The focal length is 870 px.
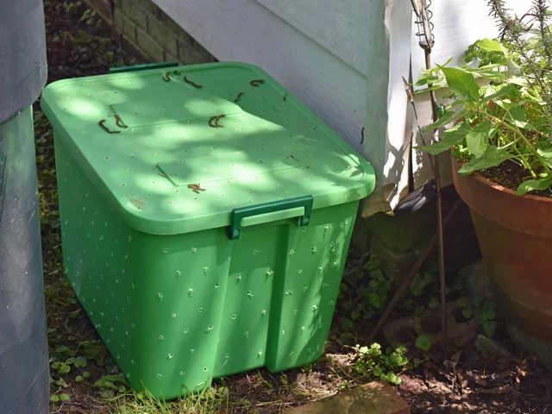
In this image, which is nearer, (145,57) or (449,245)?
(449,245)

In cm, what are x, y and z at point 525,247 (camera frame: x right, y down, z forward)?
(76, 12, 264)

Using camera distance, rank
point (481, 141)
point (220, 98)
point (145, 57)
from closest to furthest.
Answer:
point (481, 141) → point (220, 98) → point (145, 57)

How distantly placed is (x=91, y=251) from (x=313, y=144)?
2.69 ft

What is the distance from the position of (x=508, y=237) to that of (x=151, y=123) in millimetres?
1181

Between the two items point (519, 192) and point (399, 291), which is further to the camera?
point (399, 291)

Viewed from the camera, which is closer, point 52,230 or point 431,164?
point 431,164

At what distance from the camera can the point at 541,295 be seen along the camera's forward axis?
9.00ft

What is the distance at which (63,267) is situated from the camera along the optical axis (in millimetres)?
3367

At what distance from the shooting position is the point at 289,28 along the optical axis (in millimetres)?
3172

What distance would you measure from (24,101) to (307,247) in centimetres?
119

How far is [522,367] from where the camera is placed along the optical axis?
291 cm

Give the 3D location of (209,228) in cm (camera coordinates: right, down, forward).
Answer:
(-19, 6, 242)

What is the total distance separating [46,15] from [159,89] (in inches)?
118

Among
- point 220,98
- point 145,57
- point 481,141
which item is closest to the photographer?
point 481,141

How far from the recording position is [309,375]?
2928mm

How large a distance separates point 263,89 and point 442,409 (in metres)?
1.24

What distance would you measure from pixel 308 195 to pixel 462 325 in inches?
35.9

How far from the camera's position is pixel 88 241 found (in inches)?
114

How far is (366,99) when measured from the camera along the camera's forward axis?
2.79 m

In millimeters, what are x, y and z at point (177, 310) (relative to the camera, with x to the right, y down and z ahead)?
(-289, 304, 2537)

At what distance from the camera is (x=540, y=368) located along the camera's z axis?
2.91 metres

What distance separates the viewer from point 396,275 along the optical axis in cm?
321
